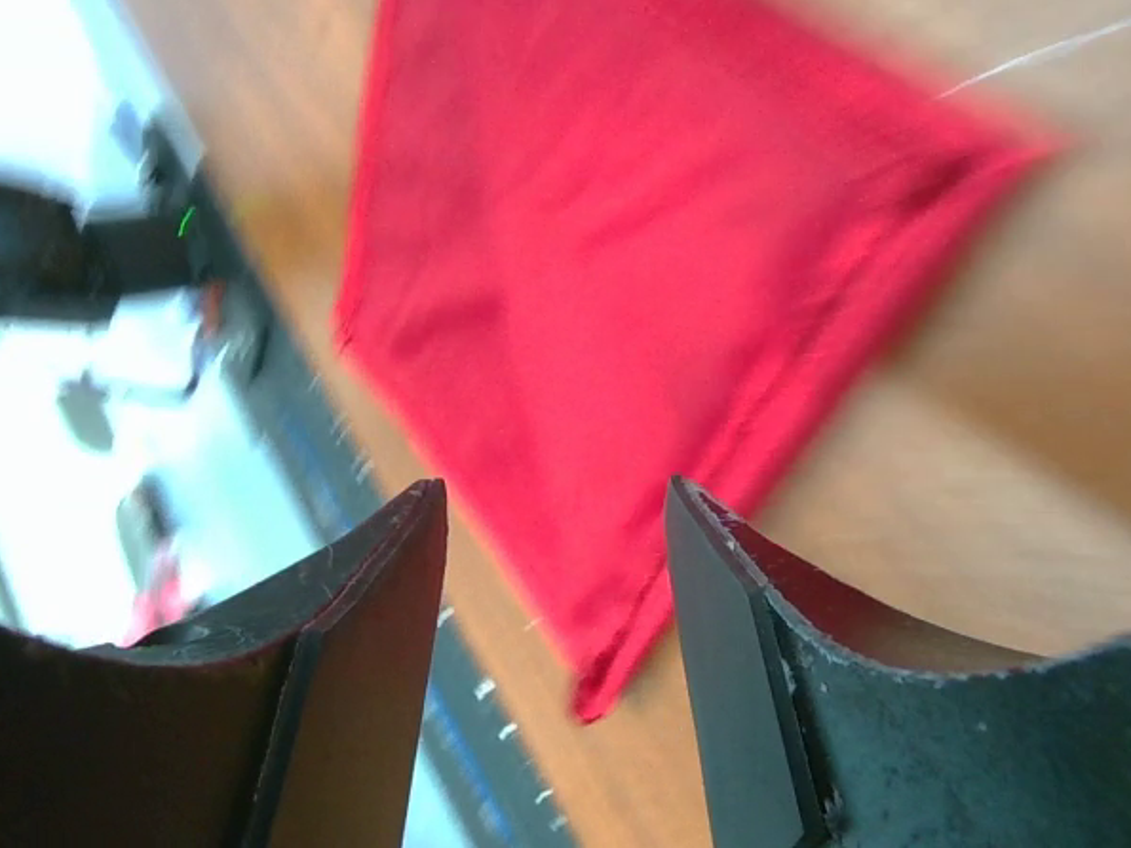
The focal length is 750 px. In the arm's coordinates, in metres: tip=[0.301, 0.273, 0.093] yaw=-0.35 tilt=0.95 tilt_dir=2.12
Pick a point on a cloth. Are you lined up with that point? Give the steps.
Cloth: pixel (649, 212)
Going straight down, the gripper lands at: (774, 402)
Gap right in the image ~ -0.047 m
Gap up in the image ~ 0.046 m
Image right, in the arm's axes = (cos(yaw), sin(yaw)) = (cos(-0.35), sin(-0.35)) = (0.939, -0.343)
Image up, in the arm's axes = (-sin(yaw), cos(yaw)) = (0.343, 0.939)
Move = gap right * image right + gap up * image up = -0.047 * (0.939, -0.343) + 0.046 * (0.343, 0.939) = (-0.028, 0.059) m
Goal = tip + move = (0.301, 0.273) + (-0.028, 0.059) = (0.273, 0.332) m
Length of the move = sqrt((-0.028)**2 + 0.059**2) = 0.065 m
Lined up (within 0.02 m)? 0.065 >= 0.02, so no
